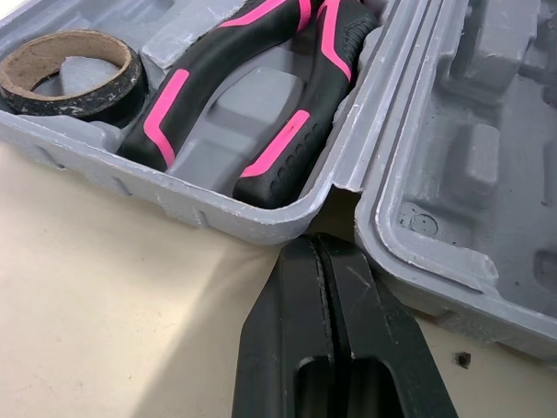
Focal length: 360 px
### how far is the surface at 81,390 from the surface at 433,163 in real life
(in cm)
11.5 cm.

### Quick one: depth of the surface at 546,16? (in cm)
15.1 cm.

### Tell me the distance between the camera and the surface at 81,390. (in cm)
8.8 cm.

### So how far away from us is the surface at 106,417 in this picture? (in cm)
8.5 cm.

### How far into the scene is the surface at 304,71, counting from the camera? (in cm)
13.0 cm.

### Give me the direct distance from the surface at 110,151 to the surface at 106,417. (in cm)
6.6 cm.

